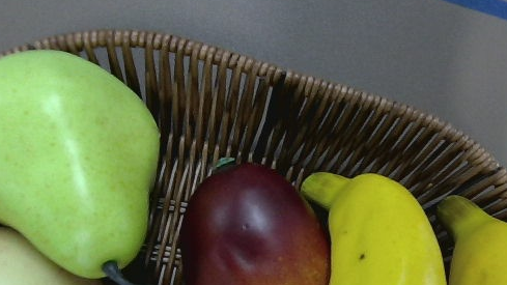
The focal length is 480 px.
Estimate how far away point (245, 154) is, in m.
0.234
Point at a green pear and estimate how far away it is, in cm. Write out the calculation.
Location: (59, 141)
Endpoints: (11, 226), (112, 76)
Span in the image = √((112 - 11)² + (226 - 76)²) = 181 px
Real span ≈ 6.5 cm
Distance from the camera = focal length × real span / span in the image = 480 × 6.5 / 181 = 17.2 cm
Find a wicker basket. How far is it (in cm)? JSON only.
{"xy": [219, 102], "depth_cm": 21.6}
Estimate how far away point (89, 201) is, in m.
0.159
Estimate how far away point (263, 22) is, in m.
0.247
